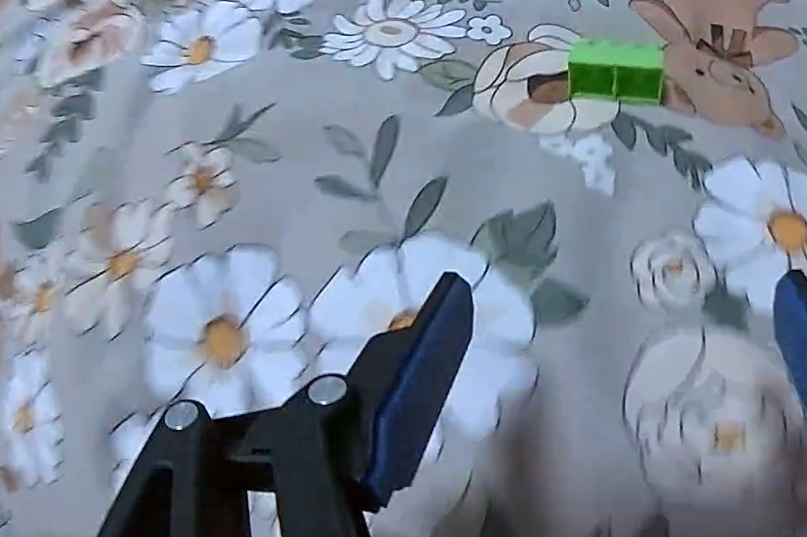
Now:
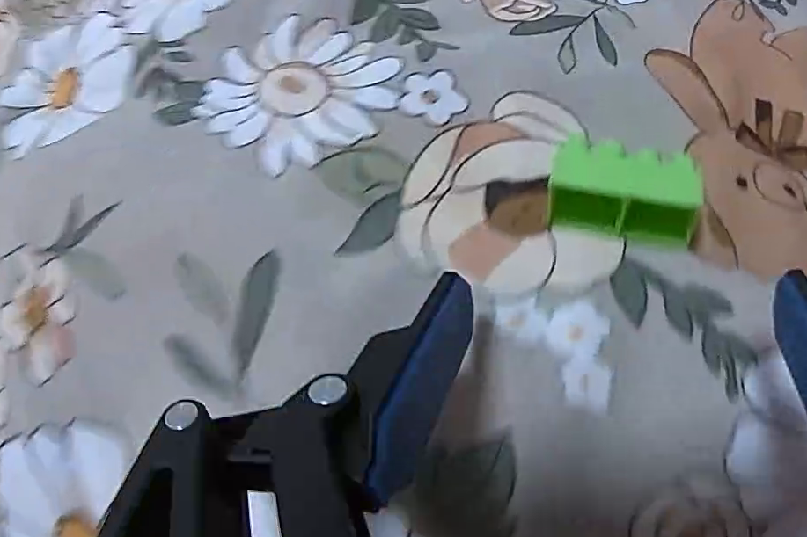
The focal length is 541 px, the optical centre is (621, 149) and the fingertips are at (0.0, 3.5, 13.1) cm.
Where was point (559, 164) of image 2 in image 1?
[571, 55]
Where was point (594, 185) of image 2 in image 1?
[592, 60]
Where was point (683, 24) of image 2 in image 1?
out of view
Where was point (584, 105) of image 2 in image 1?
[589, 30]
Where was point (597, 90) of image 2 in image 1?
[597, 21]
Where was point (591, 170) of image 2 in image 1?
[591, 54]
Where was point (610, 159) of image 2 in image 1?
[604, 49]
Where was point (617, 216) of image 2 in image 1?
[612, 86]
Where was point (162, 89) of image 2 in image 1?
[289, 42]
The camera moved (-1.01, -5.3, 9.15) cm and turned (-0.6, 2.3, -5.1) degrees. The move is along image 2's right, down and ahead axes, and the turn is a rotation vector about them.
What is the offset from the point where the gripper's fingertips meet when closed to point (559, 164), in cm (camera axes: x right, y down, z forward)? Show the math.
Match in image 1: (571, 55)
Lens distortion: small
Corrected for the turn = (571, 55) rotated by (0.6, -2.3, 5.1) degrees = (558, 44)
Disparity in y = 44 - 164 = -120 px
Pixels from centre = 44 - 149 = -105 px
Depth = (focal length * move down - pixels from centre * move ahead) / disparity = (541 * (-5.3) - (-105) * 9.15) / (-120) = (-2867.3 - (-960.75)) / (-120) = -1906.55 / (-120) = 15.9 cm
Right of the camera = (x - centre x) * depth / focal length = (559 - 621) * 15.9 / 541 = -1.8 cm
Down from the camera = (y - centre y) * depth / focal length = (164 - 149) * 15.9 / 541 = 0.4 cm
Offset = (right, down, depth) - fingertips = (-1.8, 0.4, 15.9) - (0.0, 3.5, 13.1) = (-1.8, -3.1, 2.8) cm
If I closed now, would that point be between the fingertips? no
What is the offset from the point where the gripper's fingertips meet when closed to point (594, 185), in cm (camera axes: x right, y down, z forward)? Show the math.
Match in image 1: (592, 60)
Lens distortion: small
Corrected for the turn = (592, 60) rotated by (0.6, -2.3, 5.1) degrees = (578, 51)
Disparity in y = 51 - 185 = -134 px
Pixels from centre = 51 - 149 = -98 px
Depth = (focal length * move down - pixels from centre * move ahead) / disparity = (541 * (-5.3) - (-98) * 9.15) / (-134) = (-2867.3 - (-896.7)) / (-134) = -1970.6 / (-134) = 14.7 cm
Right of the camera = (x - centre x) * depth / focal length = (594 - 621) * 14.7 / 541 = -0.7 cm
Down from the camera = (y - centre y) * depth / focal length = (185 - 149) * 14.7 / 541 = 1.0 cm
Offset = (right, down, depth) - fingertips = (-0.7, 1.0, 14.7) - (0.0, 3.5, 13.1) = (-0.7, -2.5, 1.6) cm
If I closed now, would that point be between the fingertips? no
